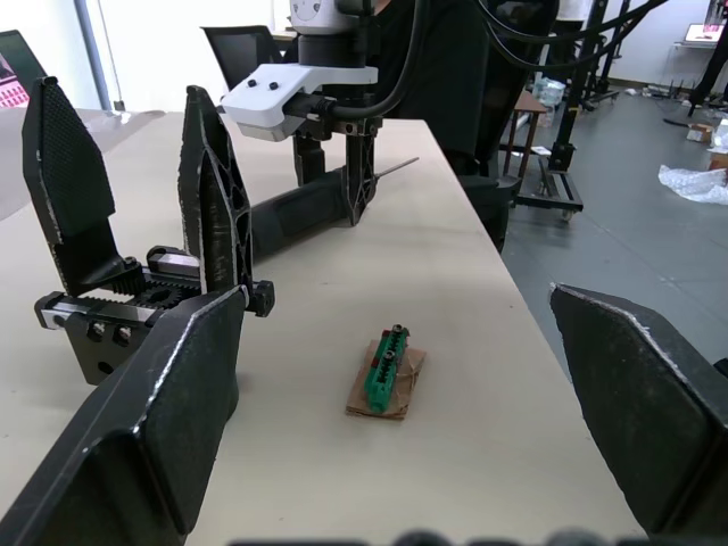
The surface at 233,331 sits 9.2 centimetres from the camera.
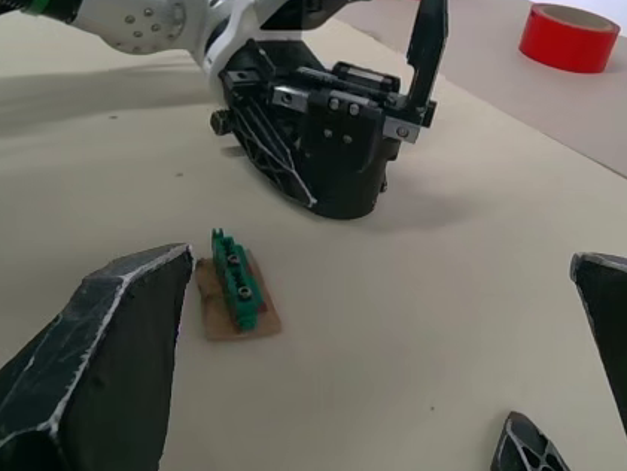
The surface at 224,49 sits 32.4 centimetres from the camera.
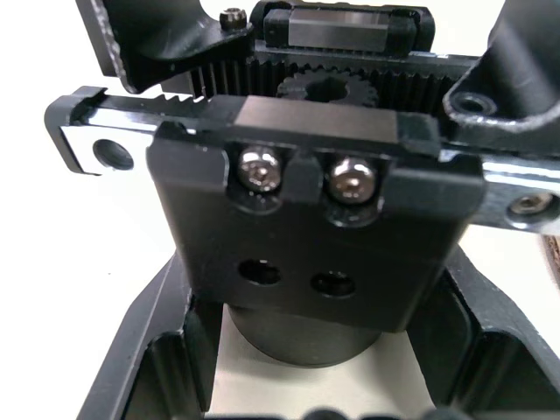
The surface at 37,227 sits 11.9 centimetres from the camera.
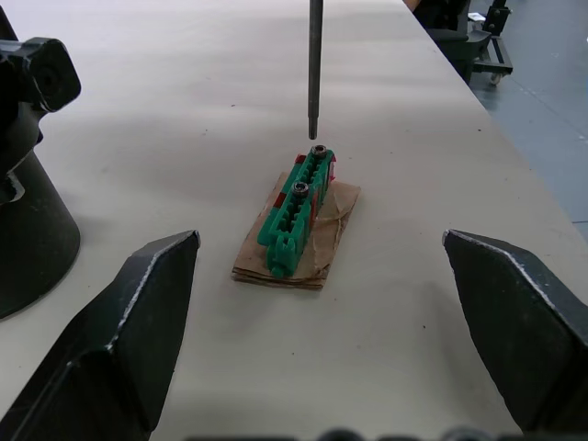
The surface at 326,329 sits 9.9 centimetres from the camera.
